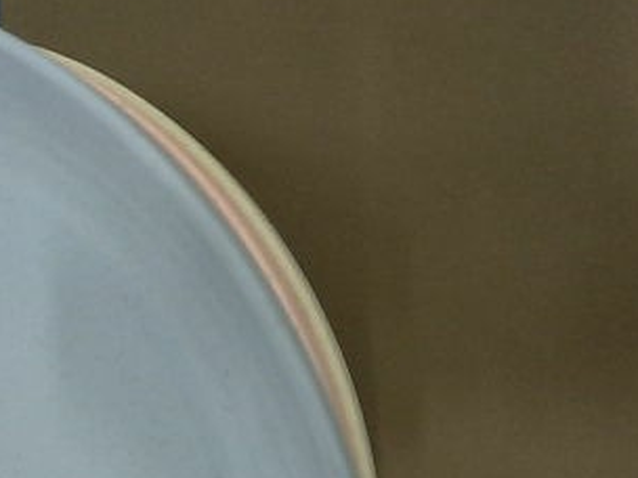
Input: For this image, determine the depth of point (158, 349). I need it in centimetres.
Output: 20.0 centimetres.
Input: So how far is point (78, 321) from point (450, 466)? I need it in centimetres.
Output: 8.6 centimetres.
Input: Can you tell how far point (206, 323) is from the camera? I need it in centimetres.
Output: 19.4 centimetres.
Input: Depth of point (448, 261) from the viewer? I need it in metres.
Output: 0.213 metres.
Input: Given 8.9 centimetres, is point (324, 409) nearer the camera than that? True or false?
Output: False.
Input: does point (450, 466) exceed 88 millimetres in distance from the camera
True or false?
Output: True.
